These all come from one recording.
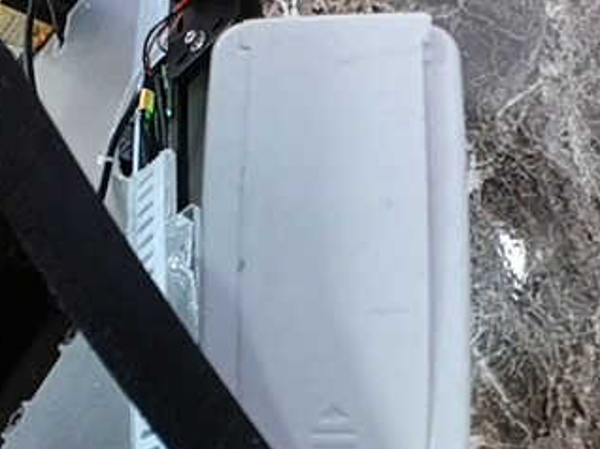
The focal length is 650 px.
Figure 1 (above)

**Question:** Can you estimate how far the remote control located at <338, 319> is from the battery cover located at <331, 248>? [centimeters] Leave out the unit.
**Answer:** 0.9

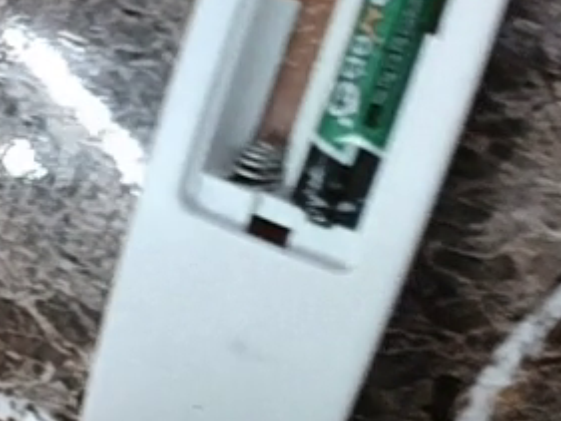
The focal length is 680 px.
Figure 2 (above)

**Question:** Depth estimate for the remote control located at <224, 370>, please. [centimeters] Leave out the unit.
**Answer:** 8.7

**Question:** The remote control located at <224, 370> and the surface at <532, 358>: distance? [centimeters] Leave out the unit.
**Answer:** 4.6

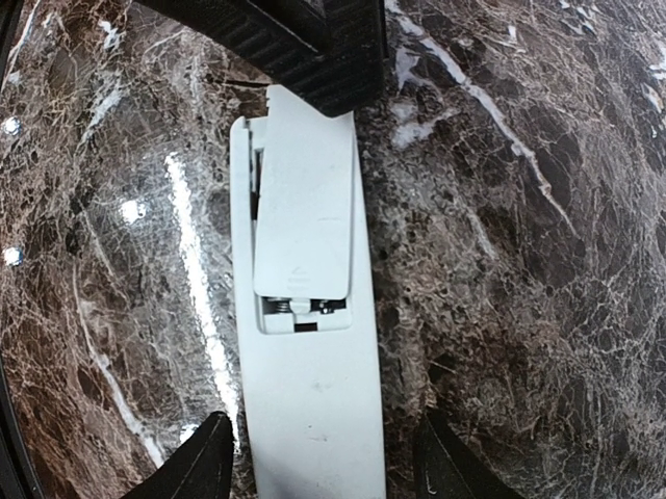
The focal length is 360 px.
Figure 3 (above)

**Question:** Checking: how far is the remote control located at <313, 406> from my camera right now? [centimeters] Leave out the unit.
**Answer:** 8.3

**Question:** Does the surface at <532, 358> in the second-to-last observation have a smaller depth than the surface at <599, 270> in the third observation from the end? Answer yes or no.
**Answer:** Yes.

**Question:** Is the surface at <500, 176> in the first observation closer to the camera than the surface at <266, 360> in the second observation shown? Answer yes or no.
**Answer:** No.

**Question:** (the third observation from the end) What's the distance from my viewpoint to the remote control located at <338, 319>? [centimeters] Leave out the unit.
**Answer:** 7.9

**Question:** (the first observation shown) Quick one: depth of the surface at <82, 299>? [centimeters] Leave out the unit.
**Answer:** 6.4

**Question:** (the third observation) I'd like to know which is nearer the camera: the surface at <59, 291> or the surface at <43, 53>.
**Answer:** surface at <59, 291>

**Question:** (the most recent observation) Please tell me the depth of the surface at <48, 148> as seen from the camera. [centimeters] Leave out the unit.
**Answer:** 12.4

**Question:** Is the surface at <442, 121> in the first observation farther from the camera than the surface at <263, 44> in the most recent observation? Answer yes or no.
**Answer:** Yes.

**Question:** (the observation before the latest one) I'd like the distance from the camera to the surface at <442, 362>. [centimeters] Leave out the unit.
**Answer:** 10.1

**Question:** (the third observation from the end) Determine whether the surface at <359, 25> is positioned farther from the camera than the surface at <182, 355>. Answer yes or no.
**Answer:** Yes.

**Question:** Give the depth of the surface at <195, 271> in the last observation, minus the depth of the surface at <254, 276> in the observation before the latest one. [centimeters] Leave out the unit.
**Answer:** 2.7

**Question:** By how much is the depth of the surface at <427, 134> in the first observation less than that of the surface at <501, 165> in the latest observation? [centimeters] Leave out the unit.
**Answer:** 2.6

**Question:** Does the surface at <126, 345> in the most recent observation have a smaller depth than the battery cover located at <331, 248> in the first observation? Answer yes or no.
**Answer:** No.

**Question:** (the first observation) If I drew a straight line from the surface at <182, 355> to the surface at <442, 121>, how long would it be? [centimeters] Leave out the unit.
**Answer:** 4.5

